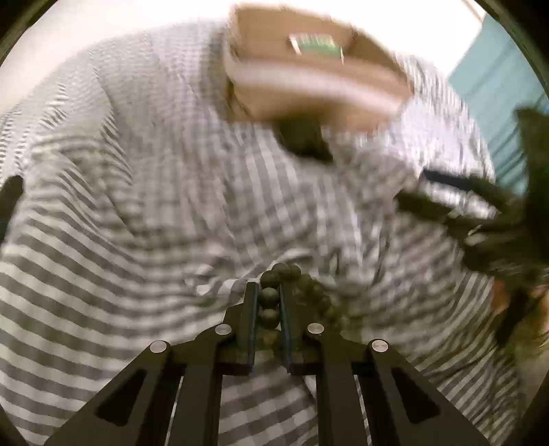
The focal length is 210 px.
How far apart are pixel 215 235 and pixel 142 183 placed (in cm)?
11.5

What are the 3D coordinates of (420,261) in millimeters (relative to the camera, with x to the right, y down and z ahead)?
(154, 29, 172)

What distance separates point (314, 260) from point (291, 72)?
0.204m

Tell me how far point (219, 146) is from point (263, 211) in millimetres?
127

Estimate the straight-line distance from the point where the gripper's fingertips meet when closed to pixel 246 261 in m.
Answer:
0.060

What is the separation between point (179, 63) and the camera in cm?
28.4

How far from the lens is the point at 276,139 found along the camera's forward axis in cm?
26.9

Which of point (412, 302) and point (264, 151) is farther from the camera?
point (264, 151)

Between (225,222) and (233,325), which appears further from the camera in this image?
(225,222)

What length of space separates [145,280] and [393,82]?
37.9 centimetres

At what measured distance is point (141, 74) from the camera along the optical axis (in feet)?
0.865

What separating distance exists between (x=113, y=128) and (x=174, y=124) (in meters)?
0.097

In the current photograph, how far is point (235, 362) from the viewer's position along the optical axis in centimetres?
6.2

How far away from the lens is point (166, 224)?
196 mm

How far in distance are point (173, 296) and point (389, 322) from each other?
0.193m

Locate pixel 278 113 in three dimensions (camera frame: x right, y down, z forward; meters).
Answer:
(0.014, -0.162, 0.252)

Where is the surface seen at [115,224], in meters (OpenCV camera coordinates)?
(-0.143, -0.009, 0.161)

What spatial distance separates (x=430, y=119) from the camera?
0.408m

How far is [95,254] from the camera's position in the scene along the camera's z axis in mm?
124

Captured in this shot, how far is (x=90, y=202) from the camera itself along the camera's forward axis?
15.7cm

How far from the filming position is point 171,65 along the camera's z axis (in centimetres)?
27.9

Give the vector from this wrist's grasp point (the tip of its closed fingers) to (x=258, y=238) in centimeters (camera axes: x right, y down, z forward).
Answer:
(-0.9, -3.0, 6.3)

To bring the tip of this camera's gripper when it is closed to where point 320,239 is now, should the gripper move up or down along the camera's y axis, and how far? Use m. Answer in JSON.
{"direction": "up", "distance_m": 0.030}

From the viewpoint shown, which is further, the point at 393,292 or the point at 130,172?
the point at 130,172

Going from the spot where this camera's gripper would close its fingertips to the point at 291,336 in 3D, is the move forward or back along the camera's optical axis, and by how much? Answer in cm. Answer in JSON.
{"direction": "back", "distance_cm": 5.7}

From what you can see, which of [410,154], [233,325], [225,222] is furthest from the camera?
[410,154]

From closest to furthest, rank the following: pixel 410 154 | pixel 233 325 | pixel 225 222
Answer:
pixel 233 325, pixel 225 222, pixel 410 154
